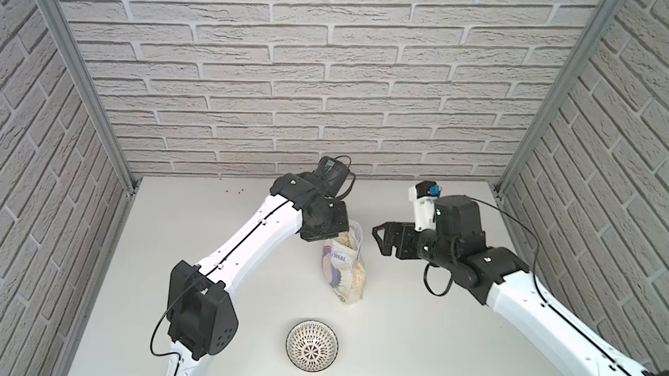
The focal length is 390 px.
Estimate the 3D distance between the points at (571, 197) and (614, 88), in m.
0.26
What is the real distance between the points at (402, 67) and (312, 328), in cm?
66.5
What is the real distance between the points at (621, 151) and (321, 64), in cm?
67.4
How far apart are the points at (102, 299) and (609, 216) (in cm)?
119.8
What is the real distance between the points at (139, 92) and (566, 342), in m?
1.03
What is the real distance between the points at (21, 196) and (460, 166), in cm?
114.1
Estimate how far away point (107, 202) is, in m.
1.15
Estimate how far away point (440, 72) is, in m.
0.97
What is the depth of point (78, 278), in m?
0.99
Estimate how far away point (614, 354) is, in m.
0.45
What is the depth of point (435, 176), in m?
1.24
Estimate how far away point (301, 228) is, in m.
0.64
